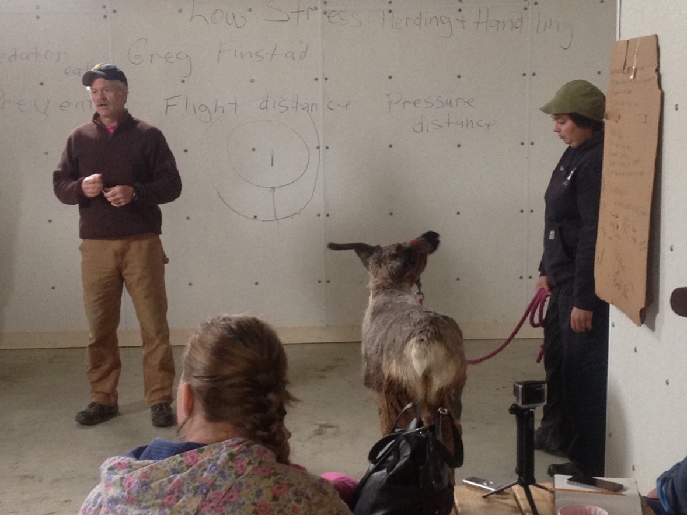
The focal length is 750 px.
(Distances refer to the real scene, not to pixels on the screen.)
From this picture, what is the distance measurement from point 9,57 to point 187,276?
73.9 inches

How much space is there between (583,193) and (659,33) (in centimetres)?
87

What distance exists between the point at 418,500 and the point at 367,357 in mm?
1550

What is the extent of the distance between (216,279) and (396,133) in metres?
1.62

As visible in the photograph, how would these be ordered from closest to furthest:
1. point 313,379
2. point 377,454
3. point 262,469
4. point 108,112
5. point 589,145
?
point 262,469 → point 377,454 → point 589,145 → point 108,112 → point 313,379

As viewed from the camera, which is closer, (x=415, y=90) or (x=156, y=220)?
(x=156, y=220)

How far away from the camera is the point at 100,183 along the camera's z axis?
3763mm

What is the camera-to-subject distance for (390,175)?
17.2 feet

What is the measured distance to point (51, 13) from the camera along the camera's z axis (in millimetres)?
5027

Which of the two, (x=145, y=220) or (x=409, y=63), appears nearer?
(x=145, y=220)

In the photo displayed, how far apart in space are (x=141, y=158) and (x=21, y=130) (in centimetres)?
171

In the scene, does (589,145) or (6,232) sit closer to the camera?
(589,145)

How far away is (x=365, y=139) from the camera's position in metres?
5.20

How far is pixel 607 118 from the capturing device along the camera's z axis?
2678 millimetres

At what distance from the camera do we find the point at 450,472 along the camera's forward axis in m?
1.77

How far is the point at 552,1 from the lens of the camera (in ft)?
16.5

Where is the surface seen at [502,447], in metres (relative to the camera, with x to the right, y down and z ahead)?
(0.75, 0.89, 3.53)

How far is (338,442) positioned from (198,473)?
2.42 m

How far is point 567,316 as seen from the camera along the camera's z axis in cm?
317

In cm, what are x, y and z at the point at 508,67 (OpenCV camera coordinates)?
(112, -129, 512)

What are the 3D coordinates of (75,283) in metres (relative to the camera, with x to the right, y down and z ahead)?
(-1.88, 0.18, 5.29)

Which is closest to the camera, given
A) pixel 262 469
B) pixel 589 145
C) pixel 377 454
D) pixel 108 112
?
pixel 262 469

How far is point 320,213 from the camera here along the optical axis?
527 cm
